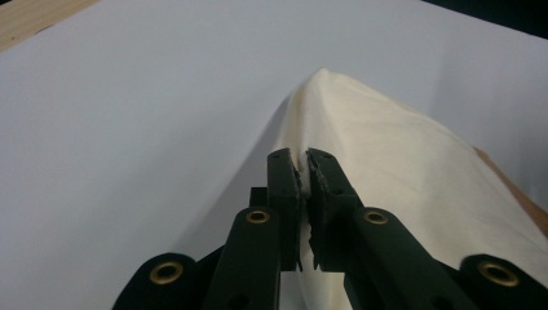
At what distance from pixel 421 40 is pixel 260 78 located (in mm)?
171

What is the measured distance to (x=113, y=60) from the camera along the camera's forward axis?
8.35 inches

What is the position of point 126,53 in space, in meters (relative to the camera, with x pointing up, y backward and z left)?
(0.079, -0.218, 0.116)

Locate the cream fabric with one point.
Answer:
[388, 149]

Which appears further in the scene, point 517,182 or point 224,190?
point 517,182

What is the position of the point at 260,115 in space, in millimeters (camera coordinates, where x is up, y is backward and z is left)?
(28, -196, 9)

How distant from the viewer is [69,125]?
176mm

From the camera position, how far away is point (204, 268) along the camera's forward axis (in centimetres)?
6.2

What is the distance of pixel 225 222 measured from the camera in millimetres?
151

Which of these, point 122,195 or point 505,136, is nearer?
point 122,195

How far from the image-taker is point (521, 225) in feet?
0.538

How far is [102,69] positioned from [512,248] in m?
0.286

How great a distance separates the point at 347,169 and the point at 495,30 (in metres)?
0.272

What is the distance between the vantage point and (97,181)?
0.515ft

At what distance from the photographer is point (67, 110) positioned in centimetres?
18.2

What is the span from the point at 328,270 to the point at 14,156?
0.609 feet

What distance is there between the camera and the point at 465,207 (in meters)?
0.167

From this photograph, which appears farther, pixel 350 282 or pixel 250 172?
pixel 250 172
